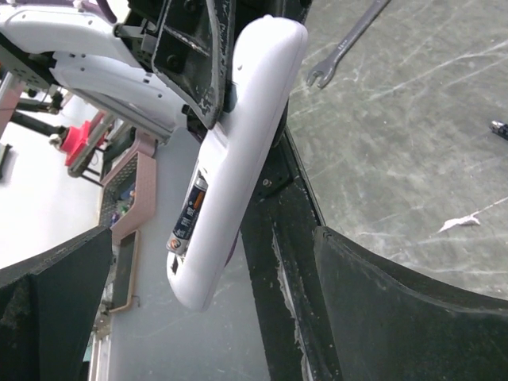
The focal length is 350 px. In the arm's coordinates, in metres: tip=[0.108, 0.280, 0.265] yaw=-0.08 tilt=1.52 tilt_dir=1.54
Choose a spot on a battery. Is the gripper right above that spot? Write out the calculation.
Battery: at (504, 130)
Going straight down, the gripper lands at: (222, 237)
Offset right in the picture ~ 0.115 m
Offset up in the picture ~ 0.151 m
Picture right, in the arm's axes = (cos(yaw), sin(yaw)) = (cos(-0.08), sin(-0.08)) = (0.997, -0.080)
Picture up, in the arm's axes = (-sin(yaw), cos(yaw)) = (0.080, 0.997)
Move = offset right * picture right + offset up * picture up = 0.115 * (0.997, -0.080) + 0.151 * (0.080, 0.997) = (0.127, 0.141) m
New position = tip + move = (0.108, 0.280) + (0.127, 0.141) = (0.235, 0.421) m
Distance to move = sqrt(0.127**2 + 0.141**2) = 0.190 m
Lined up (within 0.02 m)? 0.190 >= 0.02, so no
